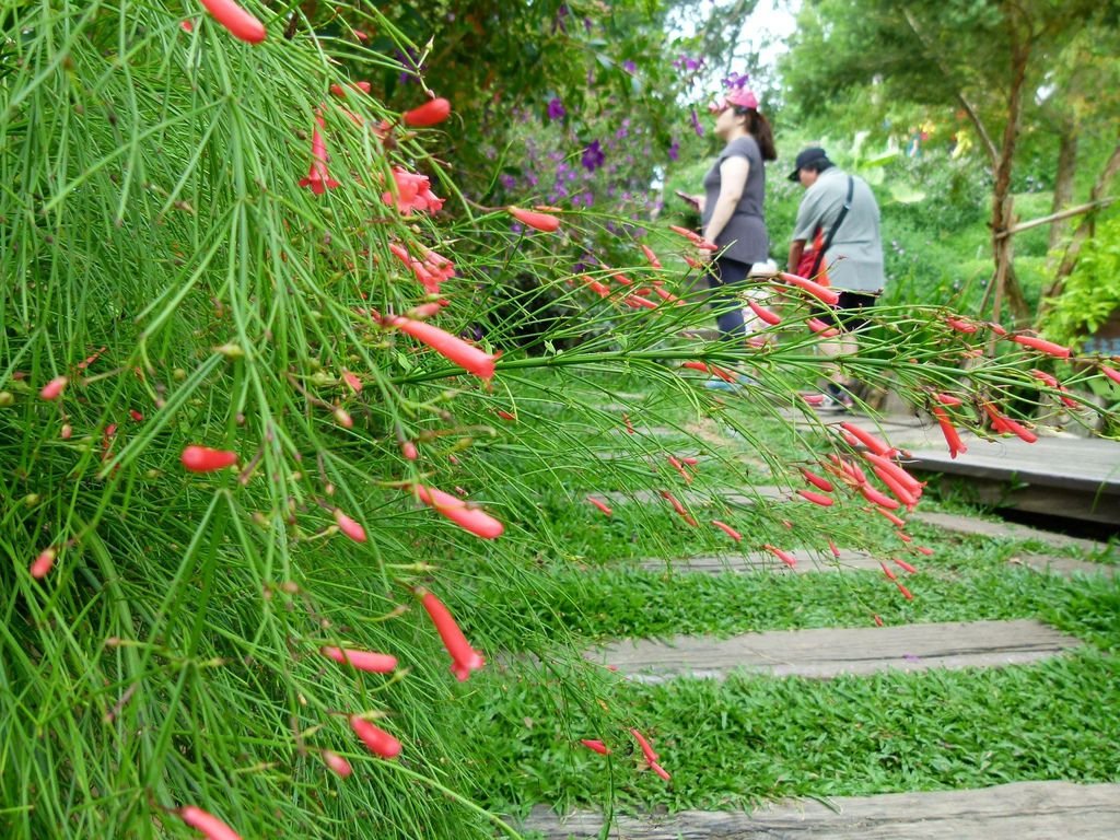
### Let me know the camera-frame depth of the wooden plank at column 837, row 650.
Estimated at 3100 mm.

